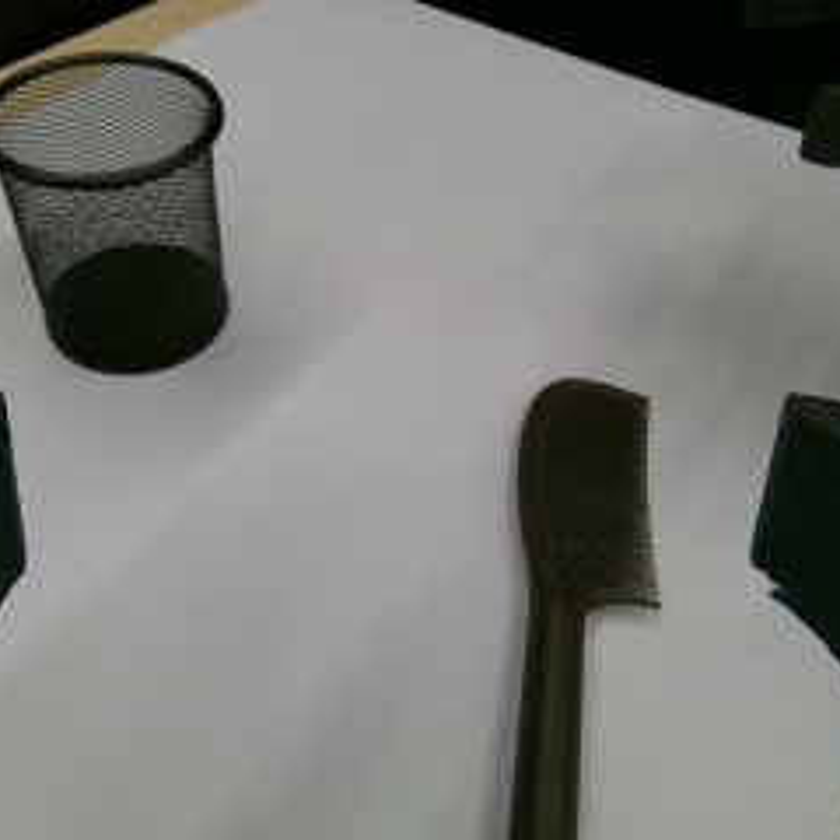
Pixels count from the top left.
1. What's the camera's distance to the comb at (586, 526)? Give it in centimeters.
Approximately 28.1cm
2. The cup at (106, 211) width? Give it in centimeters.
Approximately 7.4cm
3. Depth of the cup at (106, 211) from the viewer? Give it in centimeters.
Approximately 26.3cm
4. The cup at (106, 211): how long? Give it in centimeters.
Approximately 12.6cm
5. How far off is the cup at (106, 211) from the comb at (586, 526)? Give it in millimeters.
Approximately 206mm
